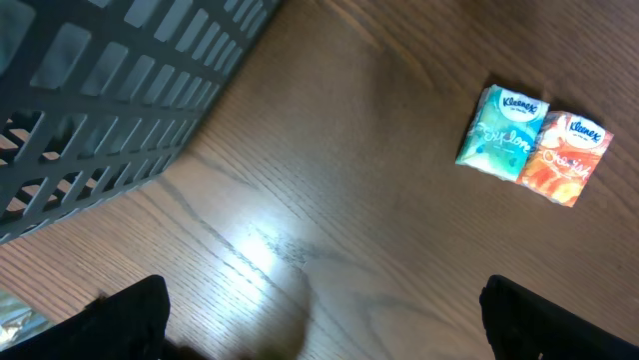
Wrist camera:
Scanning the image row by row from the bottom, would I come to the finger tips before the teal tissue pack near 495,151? yes
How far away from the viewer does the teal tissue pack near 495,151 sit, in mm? 284
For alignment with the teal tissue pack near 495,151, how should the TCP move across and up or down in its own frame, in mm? 153 right and 29 down
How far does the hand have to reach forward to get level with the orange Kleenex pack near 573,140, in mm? 195
